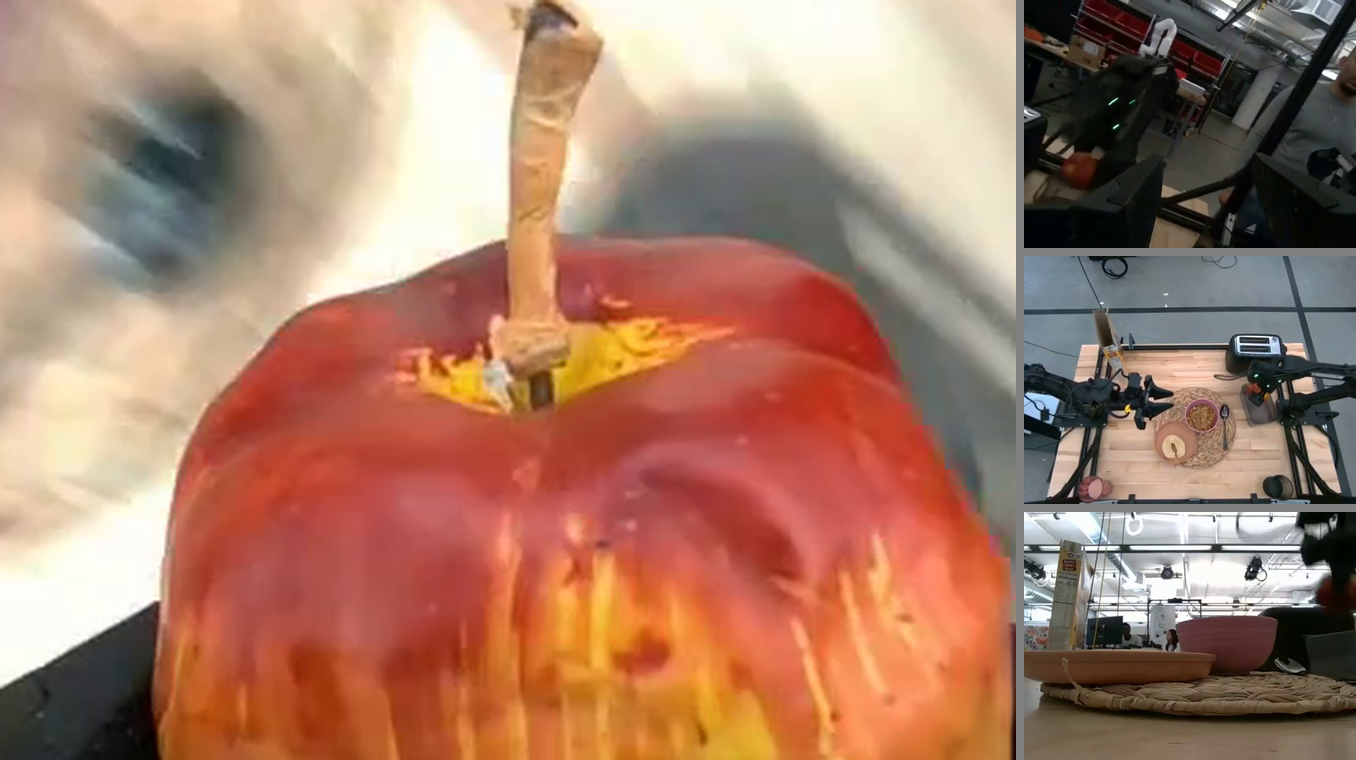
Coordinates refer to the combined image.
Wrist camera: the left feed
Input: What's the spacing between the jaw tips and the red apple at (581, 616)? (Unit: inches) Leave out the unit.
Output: 2.0
